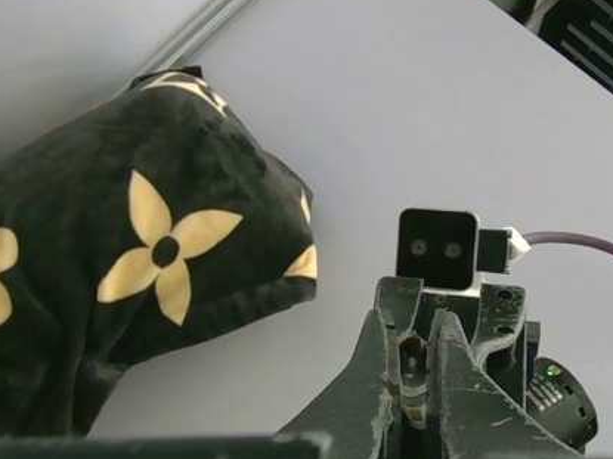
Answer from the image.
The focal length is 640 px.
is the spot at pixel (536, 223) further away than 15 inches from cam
Yep.

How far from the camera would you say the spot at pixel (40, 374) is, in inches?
Looks like 26.7 inches.

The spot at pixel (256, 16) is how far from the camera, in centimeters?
96.0 centimeters from the camera.

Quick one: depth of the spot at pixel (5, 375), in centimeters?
About 66.6 centimeters from the camera.

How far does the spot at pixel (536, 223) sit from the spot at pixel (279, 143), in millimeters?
Somewhere around 371 millimeters.

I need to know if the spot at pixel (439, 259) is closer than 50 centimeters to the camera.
Yep.

